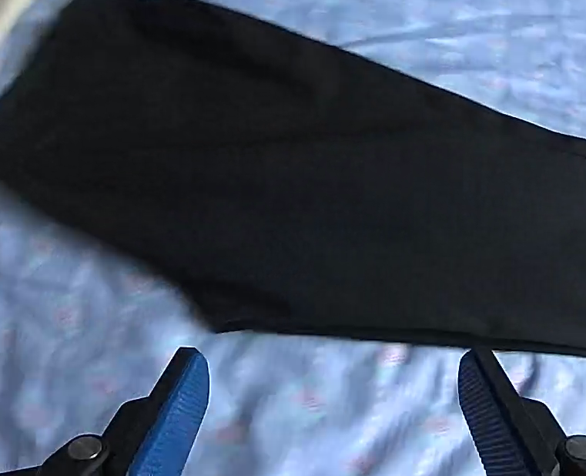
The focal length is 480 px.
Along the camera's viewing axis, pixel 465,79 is 45 centimetres out.
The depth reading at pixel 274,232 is 36 centimetres.
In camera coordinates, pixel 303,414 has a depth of 32 centimetres.
